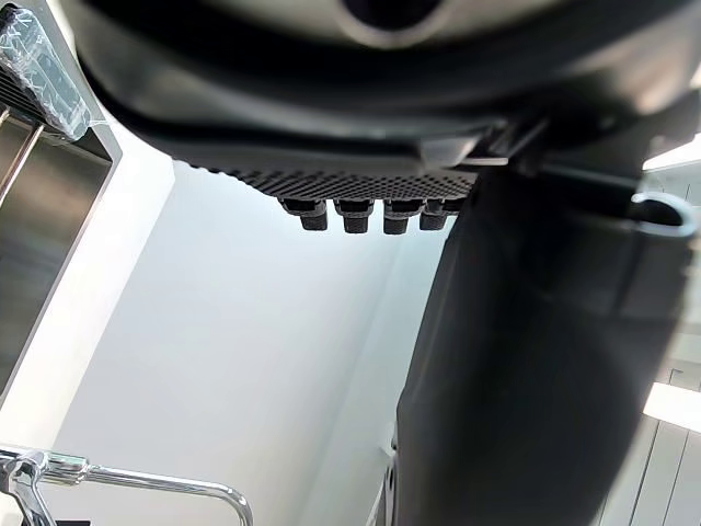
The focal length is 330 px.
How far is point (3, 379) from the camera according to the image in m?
0.423

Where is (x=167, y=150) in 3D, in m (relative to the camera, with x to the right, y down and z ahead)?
(-0.033, -0.022, 0.055)

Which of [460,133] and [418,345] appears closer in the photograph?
[460,133]

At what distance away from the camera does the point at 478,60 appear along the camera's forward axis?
3.8cm

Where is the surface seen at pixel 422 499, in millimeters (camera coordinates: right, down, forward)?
(11, 42, 63)

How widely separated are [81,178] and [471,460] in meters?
0.605

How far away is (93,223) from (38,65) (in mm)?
402

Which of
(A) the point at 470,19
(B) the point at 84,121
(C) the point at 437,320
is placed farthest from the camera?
(B) the point at 84,121

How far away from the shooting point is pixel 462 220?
0.059 meters

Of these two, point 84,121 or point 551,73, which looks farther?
point 84,121

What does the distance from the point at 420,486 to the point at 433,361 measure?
2.5 centimetres

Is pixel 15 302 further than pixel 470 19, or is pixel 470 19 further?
pixel 15 302

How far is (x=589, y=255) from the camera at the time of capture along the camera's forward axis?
4.5 cm

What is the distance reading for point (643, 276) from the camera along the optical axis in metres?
0.045

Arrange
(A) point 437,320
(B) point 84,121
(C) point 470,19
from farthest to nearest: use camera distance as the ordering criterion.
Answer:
(B) point 84,121 > (A) point 437,320 > (C) point 470,19

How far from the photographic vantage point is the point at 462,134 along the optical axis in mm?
47

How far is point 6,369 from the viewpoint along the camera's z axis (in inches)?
16.69

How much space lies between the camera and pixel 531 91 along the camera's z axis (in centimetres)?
4.1

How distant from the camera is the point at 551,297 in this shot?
0.156 ft

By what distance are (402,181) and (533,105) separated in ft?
0.086

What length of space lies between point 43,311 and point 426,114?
62.0 cm

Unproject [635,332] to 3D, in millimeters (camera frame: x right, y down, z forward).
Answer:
(39, 7, 47)

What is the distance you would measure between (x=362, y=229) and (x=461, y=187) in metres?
0.082
